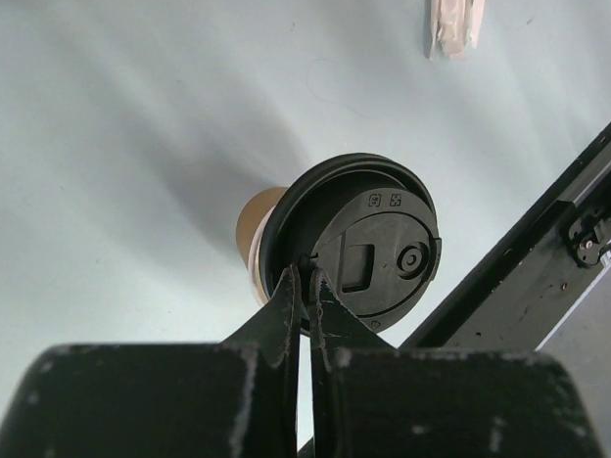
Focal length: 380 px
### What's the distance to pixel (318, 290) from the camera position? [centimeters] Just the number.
11.7

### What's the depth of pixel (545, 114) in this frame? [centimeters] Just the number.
38.3

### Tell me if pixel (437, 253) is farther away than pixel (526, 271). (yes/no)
no

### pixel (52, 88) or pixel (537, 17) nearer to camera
pixel (52, 88)

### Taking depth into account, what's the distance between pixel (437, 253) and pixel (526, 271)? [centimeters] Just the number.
30.5

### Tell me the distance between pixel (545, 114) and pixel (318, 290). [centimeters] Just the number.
38.4

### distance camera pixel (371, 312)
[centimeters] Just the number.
17.1

